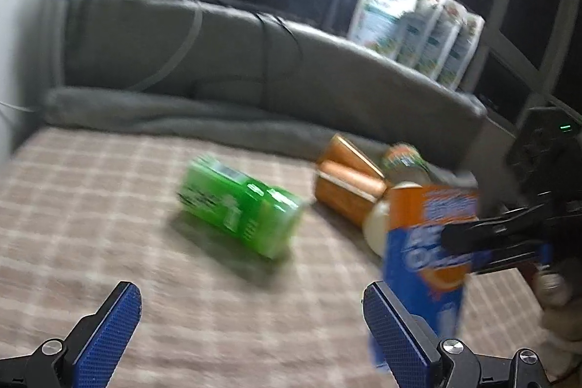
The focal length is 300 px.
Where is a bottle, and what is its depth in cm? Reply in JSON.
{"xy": [251, 210], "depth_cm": 26.4}
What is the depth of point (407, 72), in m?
0.44
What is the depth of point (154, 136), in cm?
41.3
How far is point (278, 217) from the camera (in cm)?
25.7
